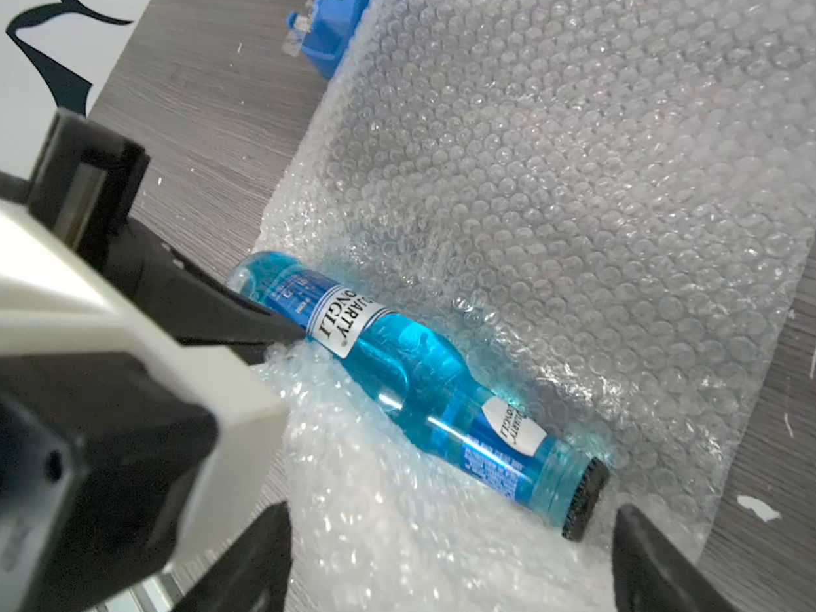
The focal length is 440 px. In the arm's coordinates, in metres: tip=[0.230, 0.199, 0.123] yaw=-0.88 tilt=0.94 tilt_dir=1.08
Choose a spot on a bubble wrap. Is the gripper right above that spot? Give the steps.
Bubble wrap: at (599, 115)
Going straight down, the gripper lands at: (573, 498)
Gap right in the picture: about 0.025 m
Gap up in the picture: about 0.167 m
Picture right, in the arm's axes = (cos(yaw), sin(yaw)) = (cos(-0.88), sin(-0.88)) = (0.637, -0.771)
Picture up, in the arm's axes = (-sin(yaw), cos(yaw)) = (0.771, 0.637)
Move = gap right * picture right + gap up * picture up = 0.025 * (0.637, -0.771) + 0.167 * (0.771, 0.637) = (0.145, 0.087) m
Target = tip + move = (0.230, 0.199) + (0.145, 0.087) = (0.375, 0.286) m
Distance to move = sqrt(0.145^2 + 0.087^2) = 0.169 m
Lined up (within 0.02 m)? 0.169 >= 0.02, so no
